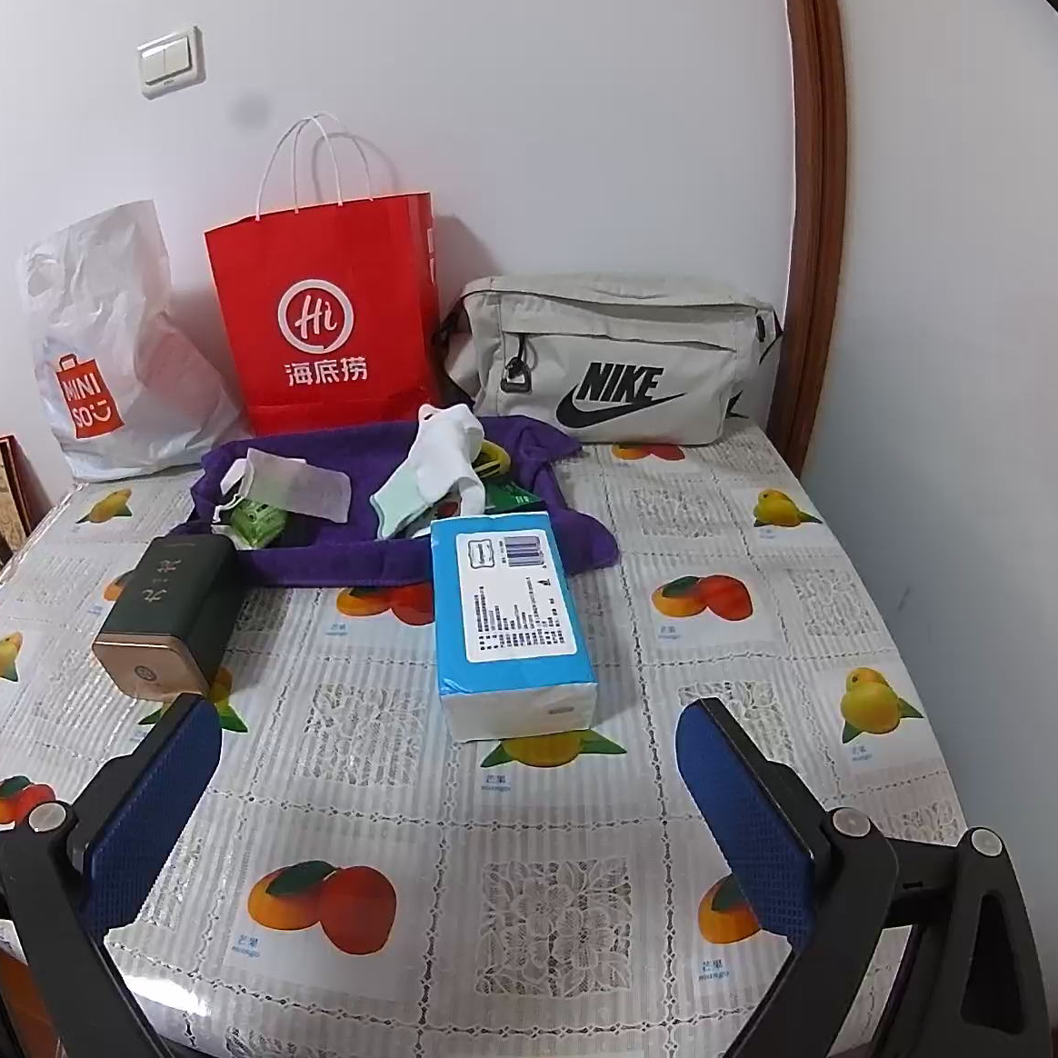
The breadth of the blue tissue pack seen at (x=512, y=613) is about 8.7 centimetres.
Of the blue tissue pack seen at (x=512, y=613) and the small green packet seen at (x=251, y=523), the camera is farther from the small green packet.
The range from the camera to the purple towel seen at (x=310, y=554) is 43.3 centimetres.
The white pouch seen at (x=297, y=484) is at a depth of 52.1 centimetres.
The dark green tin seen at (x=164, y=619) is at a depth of 34.6 centimetres.
